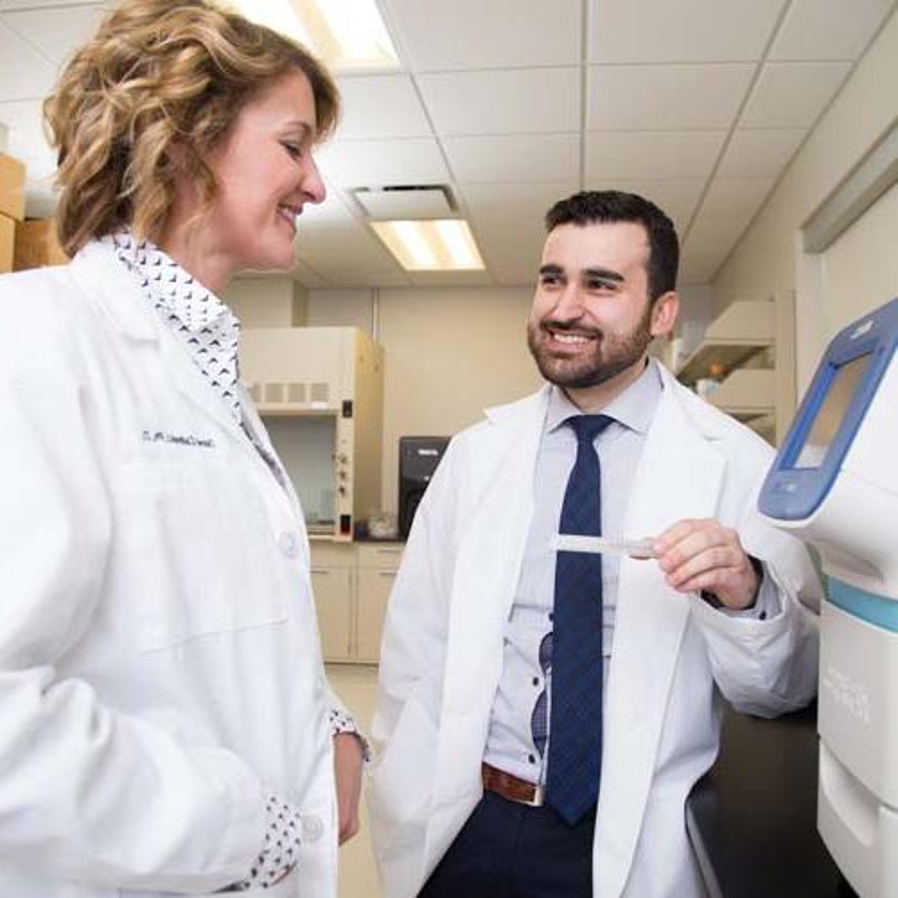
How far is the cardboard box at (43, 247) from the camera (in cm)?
266.4
